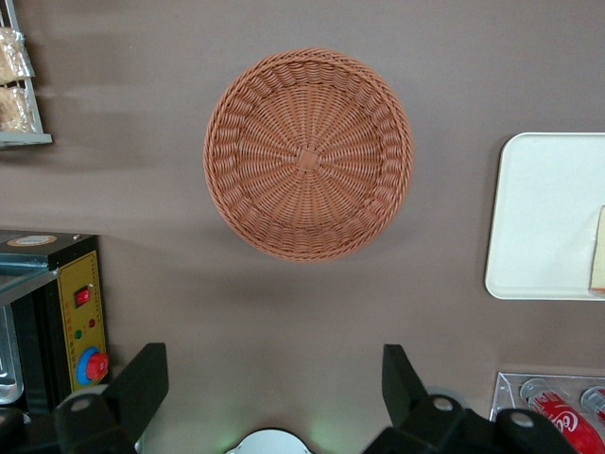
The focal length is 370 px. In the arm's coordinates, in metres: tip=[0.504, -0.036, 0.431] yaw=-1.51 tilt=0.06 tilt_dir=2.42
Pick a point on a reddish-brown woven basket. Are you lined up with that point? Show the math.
Reddish-brown woven basket: at (309, 150)
Spot straight below the gripper: (307, 209)
Gap right in the image ≈ 0.004 m
Gap up in the image ≈ 0.089 m
Image right, in the arm's axes = (cos(yaw), sin(yaw)) = (cos(-1.51), sin(-1.51)) = (0.061, -0.998)
Image up, in the arm's axes = (-sin(yaw), cos(yaw)) = (0.998, 0.061)
Move = gap right × image right + gap up × image up = 0.004 × (0.061, -0.998) + 0.089 × (0.998, 0.061) = (0.089, 0.001) m
Target = tip + move = (0.504, -0.036) + (0.089, 0.001) = (0.593, -0.035) m
Distance to move = √(0.089² + 0.001²) = 0.089 m
Lined up (within 0.02 m)? 0.089 ≥ 0.02, so no
